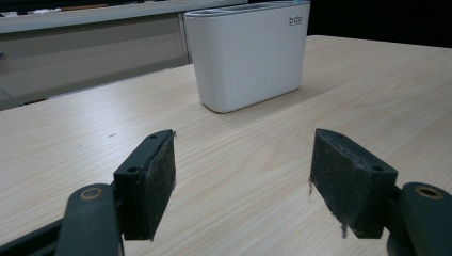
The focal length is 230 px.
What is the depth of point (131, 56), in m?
1.402
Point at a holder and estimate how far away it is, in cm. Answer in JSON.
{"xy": [247, 54], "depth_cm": 25.5}
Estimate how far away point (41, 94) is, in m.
1.221
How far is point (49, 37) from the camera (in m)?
1.139
